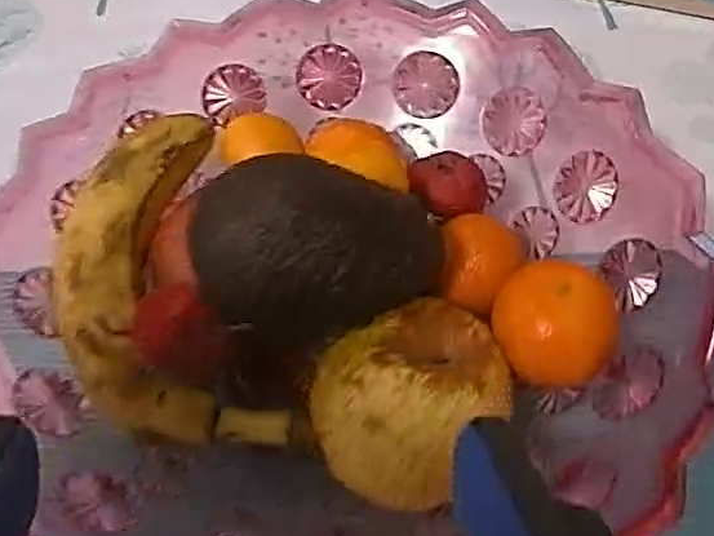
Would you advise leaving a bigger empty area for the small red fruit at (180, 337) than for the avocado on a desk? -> No
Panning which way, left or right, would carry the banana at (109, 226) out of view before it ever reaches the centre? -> Right
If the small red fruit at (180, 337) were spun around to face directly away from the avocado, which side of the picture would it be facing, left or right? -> Left
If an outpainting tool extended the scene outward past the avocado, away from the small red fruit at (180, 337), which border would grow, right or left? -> Right
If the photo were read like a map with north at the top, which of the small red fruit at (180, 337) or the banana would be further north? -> The banana
